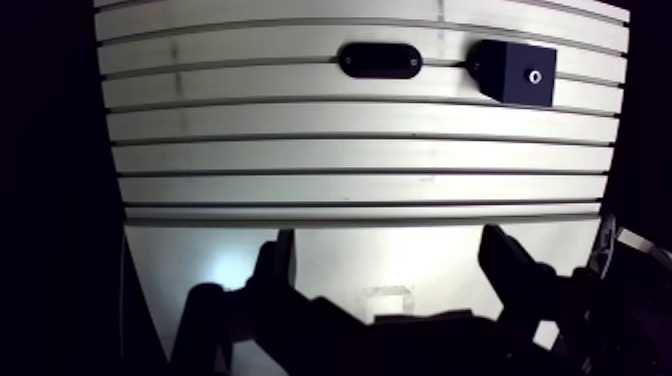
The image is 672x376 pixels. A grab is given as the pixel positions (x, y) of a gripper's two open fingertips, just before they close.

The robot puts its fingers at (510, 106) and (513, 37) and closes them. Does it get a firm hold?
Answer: Yes

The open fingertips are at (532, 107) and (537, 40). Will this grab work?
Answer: Yes

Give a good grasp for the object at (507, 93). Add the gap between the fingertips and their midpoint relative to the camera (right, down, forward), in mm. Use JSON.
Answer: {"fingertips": [[511, 107], [517, 37]], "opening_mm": 90, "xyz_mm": [239, -148, 416]}

